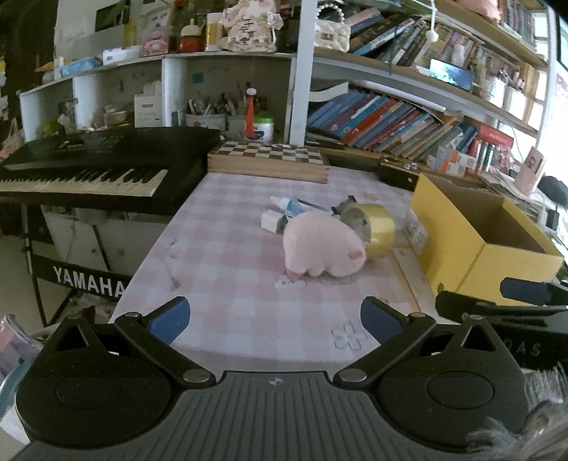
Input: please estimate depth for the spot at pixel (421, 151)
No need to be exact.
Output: ~76 cm
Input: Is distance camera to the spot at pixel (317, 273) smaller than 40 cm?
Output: yep
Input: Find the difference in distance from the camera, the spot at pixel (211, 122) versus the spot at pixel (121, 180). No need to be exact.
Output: ~29 cm
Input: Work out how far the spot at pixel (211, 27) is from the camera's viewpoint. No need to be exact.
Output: ~57 cm
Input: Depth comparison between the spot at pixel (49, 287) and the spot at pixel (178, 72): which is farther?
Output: the spot at pixel (49, 287)
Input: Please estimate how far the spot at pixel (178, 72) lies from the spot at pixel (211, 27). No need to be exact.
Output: ~22 cm
